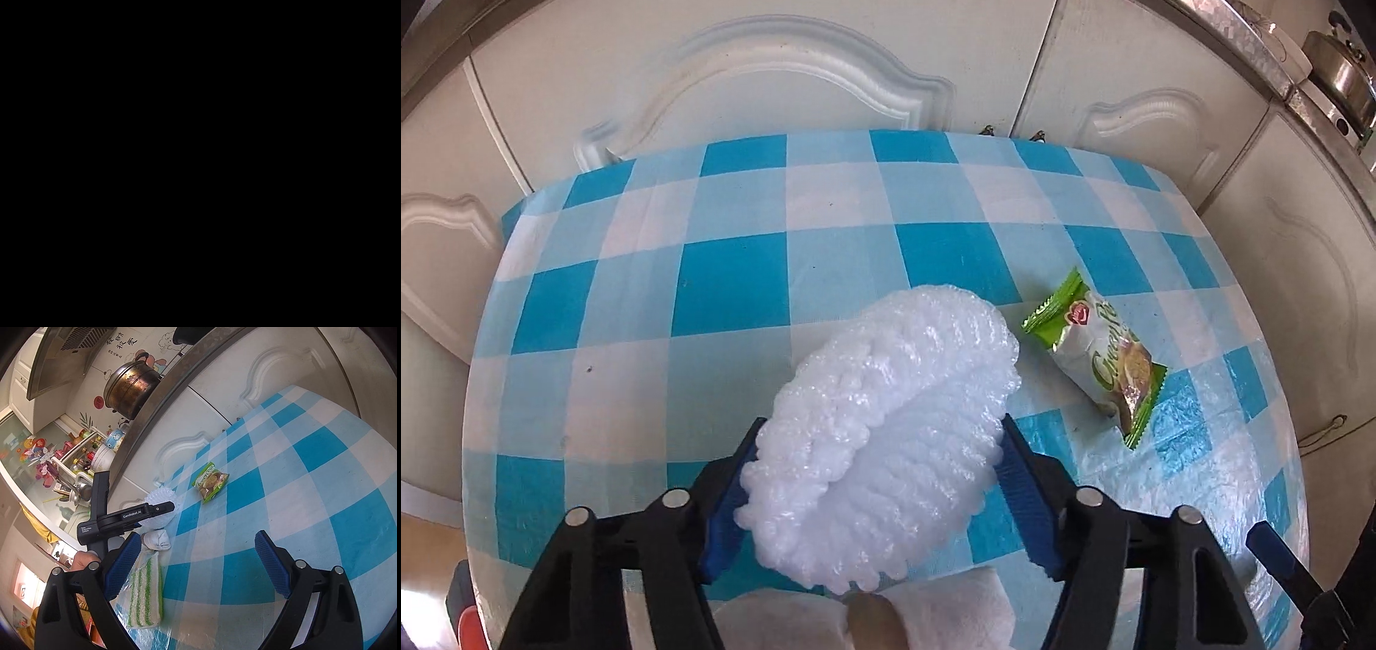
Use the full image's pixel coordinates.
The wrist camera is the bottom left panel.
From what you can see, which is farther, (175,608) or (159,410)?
(159,410)

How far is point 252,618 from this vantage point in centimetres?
8.8

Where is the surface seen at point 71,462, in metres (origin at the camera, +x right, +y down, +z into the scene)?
(-0.709, -0.161, 0.614)

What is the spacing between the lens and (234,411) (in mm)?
350

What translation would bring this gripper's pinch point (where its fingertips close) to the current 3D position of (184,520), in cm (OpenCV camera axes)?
(-2.8, 1.5, 14.1)

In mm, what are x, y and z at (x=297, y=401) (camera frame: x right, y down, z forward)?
(177, -163, 197)

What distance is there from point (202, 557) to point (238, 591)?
0.239ft

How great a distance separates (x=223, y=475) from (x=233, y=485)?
0.071ft

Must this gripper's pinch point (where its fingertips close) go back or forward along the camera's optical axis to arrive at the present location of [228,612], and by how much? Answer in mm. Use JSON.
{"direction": "back", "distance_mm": 23}

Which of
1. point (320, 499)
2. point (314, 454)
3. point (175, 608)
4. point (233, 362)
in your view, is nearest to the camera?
point (320, 499)

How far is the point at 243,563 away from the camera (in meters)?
0.132

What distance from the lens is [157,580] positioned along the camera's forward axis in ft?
0.642

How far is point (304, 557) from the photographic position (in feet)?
0.295

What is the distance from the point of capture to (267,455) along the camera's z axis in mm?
193

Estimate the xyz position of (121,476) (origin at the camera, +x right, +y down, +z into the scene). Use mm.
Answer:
(-312, -60, 551)

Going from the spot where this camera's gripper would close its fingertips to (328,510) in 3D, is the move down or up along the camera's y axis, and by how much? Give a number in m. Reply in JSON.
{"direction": "up", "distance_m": 0.021}

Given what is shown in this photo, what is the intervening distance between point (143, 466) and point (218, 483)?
37.0cm

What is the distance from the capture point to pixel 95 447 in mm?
730

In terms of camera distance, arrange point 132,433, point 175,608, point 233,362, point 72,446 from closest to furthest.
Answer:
point 175,608 → point 233,362 → point 132,433 → point 72,446

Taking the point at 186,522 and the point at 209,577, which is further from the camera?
the point at 186,522

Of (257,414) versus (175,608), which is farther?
(257,414)

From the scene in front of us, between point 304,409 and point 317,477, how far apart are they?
141 mm

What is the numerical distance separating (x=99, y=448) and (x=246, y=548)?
25.81 inches

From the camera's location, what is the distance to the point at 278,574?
0.070 m

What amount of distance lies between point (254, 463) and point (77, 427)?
1.383 metres

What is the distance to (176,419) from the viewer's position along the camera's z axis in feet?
1.254

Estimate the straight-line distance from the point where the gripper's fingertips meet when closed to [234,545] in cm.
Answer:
4.9
